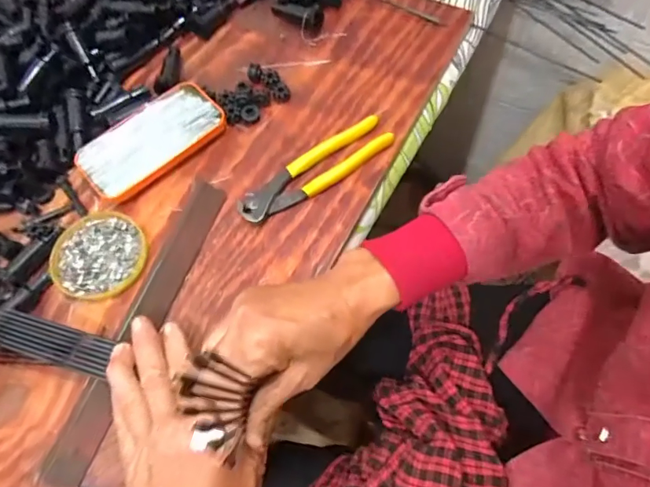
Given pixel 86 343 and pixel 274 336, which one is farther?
pixel 86 343

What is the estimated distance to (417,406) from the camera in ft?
1.53

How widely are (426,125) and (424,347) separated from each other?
0.819 ft

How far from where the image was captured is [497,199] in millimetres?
328

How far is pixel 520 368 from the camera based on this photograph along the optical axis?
1.491 ft

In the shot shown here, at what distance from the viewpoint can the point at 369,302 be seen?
0.31m

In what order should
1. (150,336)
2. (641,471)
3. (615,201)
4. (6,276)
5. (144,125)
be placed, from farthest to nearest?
1. (144,125)
2. (6,276)
3. (150,336)
4. (615,201)
5. (641,471)

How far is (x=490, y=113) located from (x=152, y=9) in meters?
0.77

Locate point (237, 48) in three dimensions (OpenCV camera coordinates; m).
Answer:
(-0.102, -0.229, 0.531)

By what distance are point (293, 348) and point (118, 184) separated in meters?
0.27

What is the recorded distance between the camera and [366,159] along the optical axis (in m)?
0.44

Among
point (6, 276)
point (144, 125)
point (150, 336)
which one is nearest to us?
point (150, 336)

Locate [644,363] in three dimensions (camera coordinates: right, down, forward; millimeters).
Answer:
(192, 72, 265)

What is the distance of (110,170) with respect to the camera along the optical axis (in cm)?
44.9

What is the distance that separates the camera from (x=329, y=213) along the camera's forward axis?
0.43m

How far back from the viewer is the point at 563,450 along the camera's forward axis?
36.0 centimetres

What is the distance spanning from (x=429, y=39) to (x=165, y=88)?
30.1 cm

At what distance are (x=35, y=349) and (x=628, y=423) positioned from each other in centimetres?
41.5

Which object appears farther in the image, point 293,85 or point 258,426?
point 293,85

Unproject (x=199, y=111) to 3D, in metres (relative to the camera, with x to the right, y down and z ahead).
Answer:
(-0.130, -0.138, 0.473)

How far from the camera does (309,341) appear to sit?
0.962ft

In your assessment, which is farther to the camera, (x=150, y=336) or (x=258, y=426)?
(x=150, y=336)

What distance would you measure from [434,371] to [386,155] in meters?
0.23
